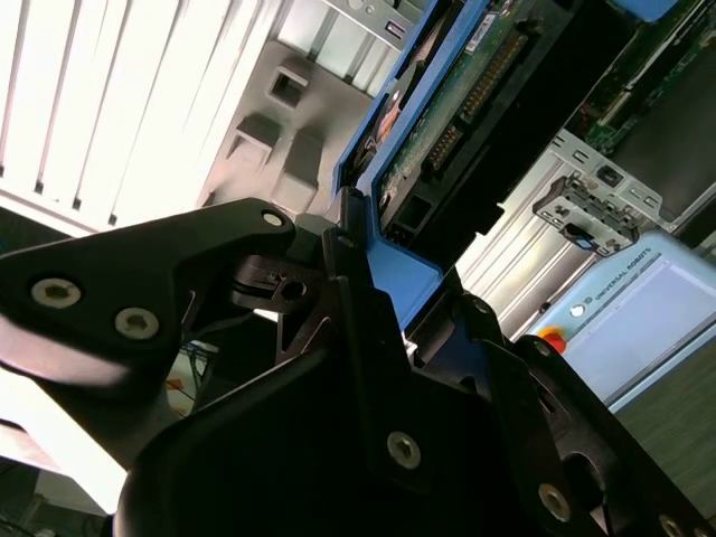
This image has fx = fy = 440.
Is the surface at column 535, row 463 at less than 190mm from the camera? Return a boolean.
True
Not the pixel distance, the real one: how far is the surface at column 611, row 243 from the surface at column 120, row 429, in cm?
Somewhere around 40.0cm.
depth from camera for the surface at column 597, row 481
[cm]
Around 9.6cm.
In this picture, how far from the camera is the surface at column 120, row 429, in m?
That's 0.065m.
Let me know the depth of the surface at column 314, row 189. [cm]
The surface at column 314, row 189 sits about 33.3cm away.
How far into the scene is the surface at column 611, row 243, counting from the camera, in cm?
The surface at column 611, row 243 sits about 37.3cm away.
